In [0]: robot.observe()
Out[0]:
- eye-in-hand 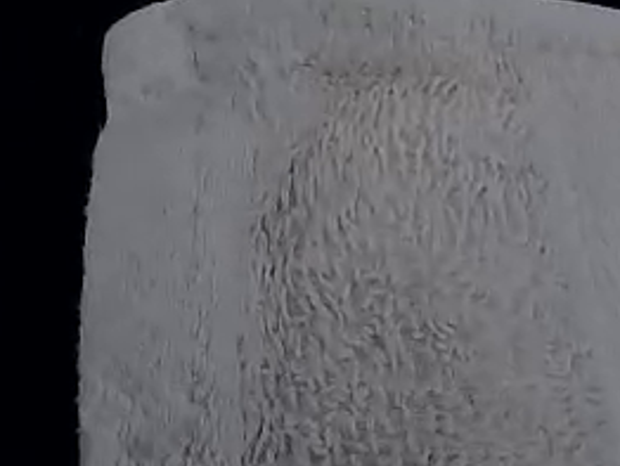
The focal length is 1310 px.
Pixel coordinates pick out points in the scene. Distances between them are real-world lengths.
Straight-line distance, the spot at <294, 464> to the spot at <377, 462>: 0.4 inches.
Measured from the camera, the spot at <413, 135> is 6.4 inches away.
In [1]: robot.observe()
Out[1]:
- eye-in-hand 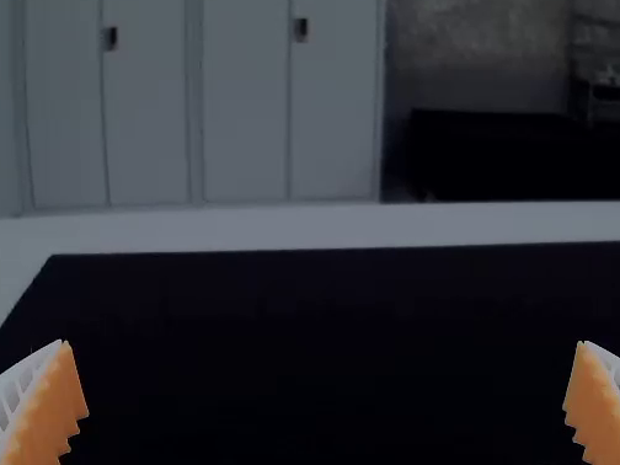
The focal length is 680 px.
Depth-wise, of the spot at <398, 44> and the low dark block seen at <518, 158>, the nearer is the low dark block seen at <518, 158>.
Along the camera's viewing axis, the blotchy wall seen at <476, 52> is 155.7 inches out.
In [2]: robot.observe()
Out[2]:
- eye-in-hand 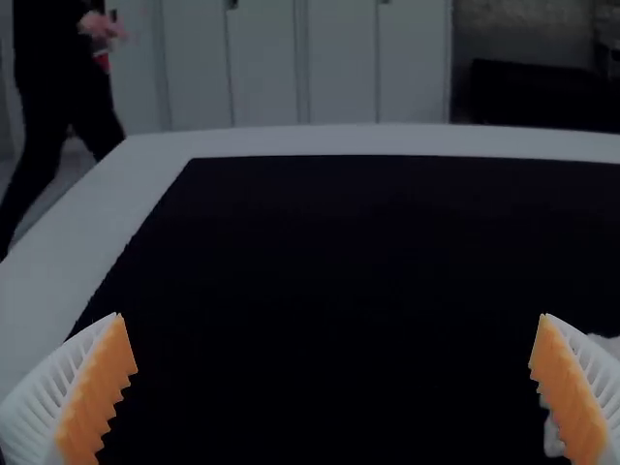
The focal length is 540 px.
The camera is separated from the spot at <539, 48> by 145.1 inches.
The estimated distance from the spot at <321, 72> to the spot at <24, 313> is 124.3 inches.
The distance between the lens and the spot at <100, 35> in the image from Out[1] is 129.9 inches.
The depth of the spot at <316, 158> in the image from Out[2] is 33.7 inches.
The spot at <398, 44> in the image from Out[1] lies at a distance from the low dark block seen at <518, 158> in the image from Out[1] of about 45.9 inches.
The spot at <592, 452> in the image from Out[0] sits 5.8 inches from the camera.
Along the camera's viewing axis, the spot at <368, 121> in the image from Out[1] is 139.8 inches out.
